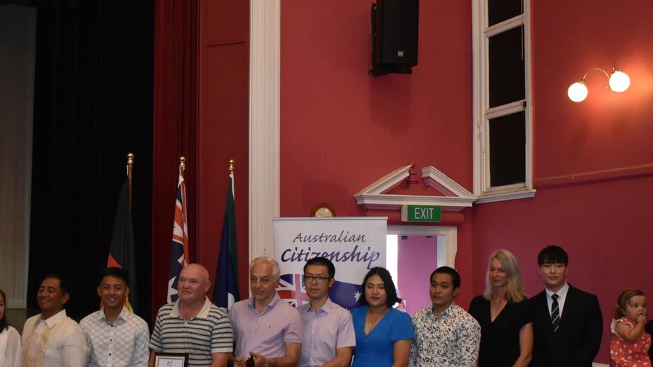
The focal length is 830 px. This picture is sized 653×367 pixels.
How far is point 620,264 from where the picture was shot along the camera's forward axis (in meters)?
6.30

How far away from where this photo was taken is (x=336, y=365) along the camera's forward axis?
179 inches

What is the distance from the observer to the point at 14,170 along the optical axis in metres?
13.0

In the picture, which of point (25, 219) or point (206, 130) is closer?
point (206, 130)

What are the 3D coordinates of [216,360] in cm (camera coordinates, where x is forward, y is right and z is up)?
(441, -59, -95)

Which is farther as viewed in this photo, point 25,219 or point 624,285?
point 25,219

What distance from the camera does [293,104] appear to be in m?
7.16

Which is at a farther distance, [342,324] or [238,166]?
[238,166]

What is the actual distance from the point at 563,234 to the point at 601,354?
1.01 m

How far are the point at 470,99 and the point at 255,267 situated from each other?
3.93 metres

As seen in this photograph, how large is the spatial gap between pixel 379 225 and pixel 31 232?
8.31m

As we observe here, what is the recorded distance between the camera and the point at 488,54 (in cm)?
783

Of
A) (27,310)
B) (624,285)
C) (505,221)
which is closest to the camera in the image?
(624,285)

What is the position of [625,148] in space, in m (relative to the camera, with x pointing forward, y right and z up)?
(6.35, 2.28, 0.27)

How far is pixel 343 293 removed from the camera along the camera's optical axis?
5.47 m

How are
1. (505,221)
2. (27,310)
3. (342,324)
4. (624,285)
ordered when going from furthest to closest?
1. (27,310)
2. (505,221)
3. (624,285)
4. (342,324)

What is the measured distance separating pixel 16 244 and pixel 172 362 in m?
9.72

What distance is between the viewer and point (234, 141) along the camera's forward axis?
7187mm

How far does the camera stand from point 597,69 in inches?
260

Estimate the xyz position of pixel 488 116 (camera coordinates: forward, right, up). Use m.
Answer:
(7.76, 1.52, 0.63)

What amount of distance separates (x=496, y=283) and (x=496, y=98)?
3.22 m

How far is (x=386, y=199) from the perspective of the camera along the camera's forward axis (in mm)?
7286

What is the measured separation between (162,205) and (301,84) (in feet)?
5.93
